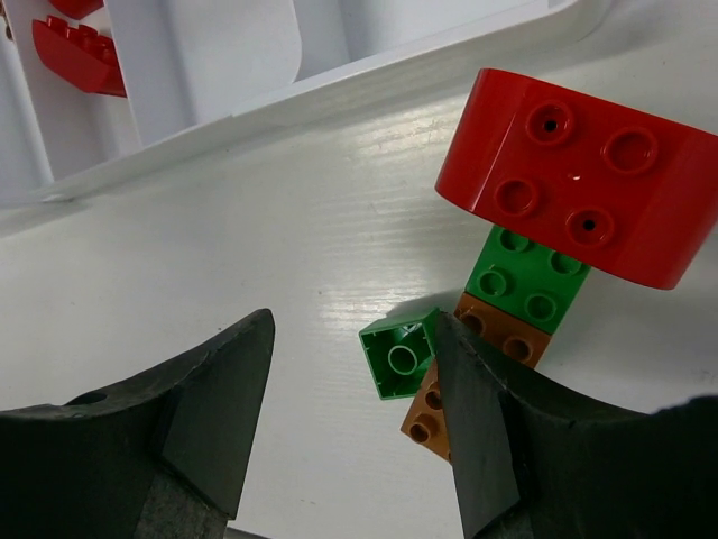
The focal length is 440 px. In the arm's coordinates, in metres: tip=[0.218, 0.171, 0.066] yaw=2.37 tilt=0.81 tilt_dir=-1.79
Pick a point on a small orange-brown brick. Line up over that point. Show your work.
Small orange-brown brick: pixel (524, 343)
Spot straight below the gripper: (419, 285)
Error right in the image ~ 0.054 m
Error up in the image ~ -0.001 m
Image right, in the arm's axes = (cos(yaw), sin(yaw)) = (cos(2.37), sin(2.37)) = (-0.717, 0.697)
Image up, in the arm's axes = (-sin(yaw), cos(yaw)) = (-0.697, -0.717)
Move = error right * image right + error up * image up = 0.054 * (-0.717, 0.697) + (-0.001) * (-0.697, -0.717) = (-0.038, 0.038) m
Goal = tip + move = (0.218, 0.171) + (-0.038, 0.038) = (0.180, 0.209) m
Distance to move = sqrt((-0.038)**2 + 0.038**2) = 0.054 m
Already lined up (within 0.02 m)? 0.054 >= 0.02, so no
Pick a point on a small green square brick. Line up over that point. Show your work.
Small green square brick: pixel (397, 343)
Spot straight below the gripper: (419, 285)
Error right in the image ~ -0.002 m
Error up in the image ~ -0.022 m
Image right, in the arm's axes = (cos(yaw), sin(yaw)) = (cos(2.37), sin(2.37)) = (-0.717, 0.697)
Image up, in the arm's axes = (-sin(yaw), cos(yaw)) = (-0.697, -0.717)
Move = error right * image right + error up * image up = -0.002 * (-0.717, 0.697) + (-0.022) * (-0.697, -0.717) = (0.017, 0.014) m
Goal = tip + move = (0.218, 0.171) + (0.017, 0.014) = (0.235, 0.185) m
Distance to move = sqrt(0.017**2 + 0.014**2) = 0.022 m
Already lined up (within 0.02 m)? 0.022 >= 0.02, so no
